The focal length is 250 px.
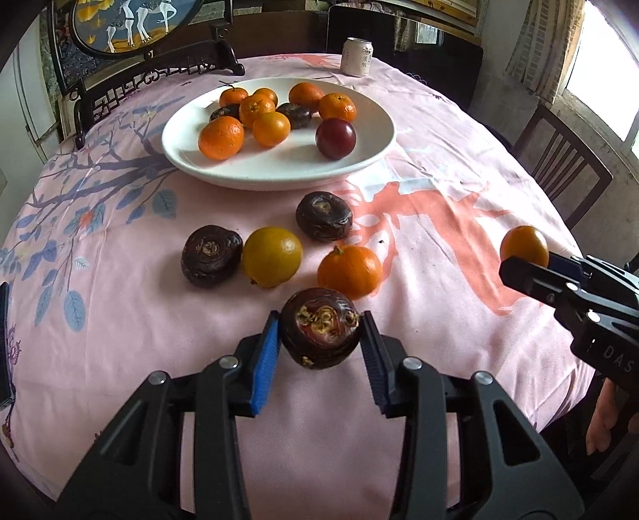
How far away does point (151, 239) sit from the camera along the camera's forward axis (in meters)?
0.164

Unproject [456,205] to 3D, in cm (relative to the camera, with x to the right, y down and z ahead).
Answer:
(13.5, -4.7, 21.2)

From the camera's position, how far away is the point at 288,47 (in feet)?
2.753

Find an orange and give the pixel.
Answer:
[350, 272]

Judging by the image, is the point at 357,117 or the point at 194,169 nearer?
the point at 194,169

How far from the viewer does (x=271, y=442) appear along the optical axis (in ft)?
0.330

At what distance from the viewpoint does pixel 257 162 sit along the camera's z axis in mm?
214

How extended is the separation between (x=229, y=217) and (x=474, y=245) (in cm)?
21.0

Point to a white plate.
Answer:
(260, 172)

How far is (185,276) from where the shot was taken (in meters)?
0.151

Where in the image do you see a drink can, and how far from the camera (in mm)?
(356, 57), 386 mm

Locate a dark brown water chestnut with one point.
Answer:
(322, 326)

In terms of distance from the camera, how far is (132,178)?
0.667 feet

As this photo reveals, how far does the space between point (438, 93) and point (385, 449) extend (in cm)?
59.1

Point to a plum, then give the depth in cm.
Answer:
(336, 138), 20.3 cm

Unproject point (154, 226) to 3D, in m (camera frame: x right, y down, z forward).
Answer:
(-0.138, -0.023, 0.171)

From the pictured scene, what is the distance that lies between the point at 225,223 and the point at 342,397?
14.5cm

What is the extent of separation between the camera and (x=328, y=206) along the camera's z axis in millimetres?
173

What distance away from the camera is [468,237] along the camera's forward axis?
19.2 cm

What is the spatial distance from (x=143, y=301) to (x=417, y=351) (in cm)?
18.6

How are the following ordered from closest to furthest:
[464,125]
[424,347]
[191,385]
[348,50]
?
[191,385] → [424,347] → [464,125] → [348,50]
